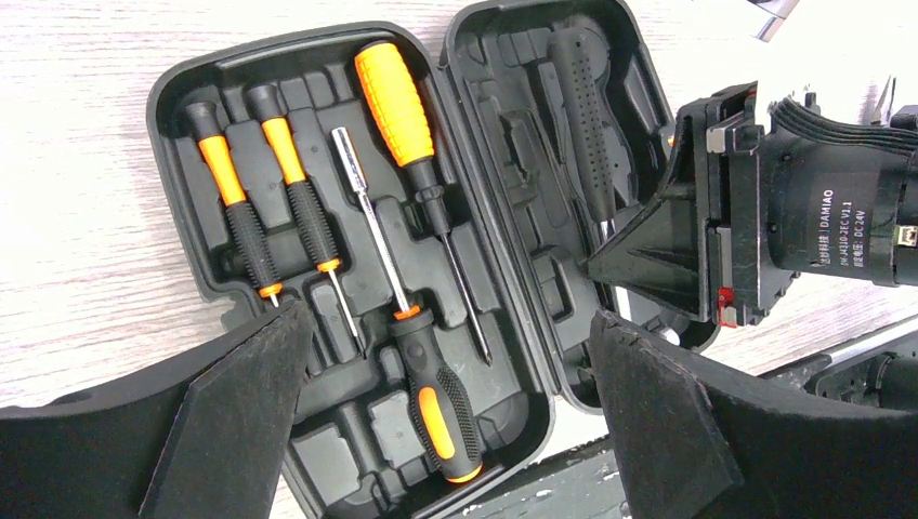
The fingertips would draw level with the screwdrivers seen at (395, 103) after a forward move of 13 centimetres.
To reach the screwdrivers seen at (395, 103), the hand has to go left.
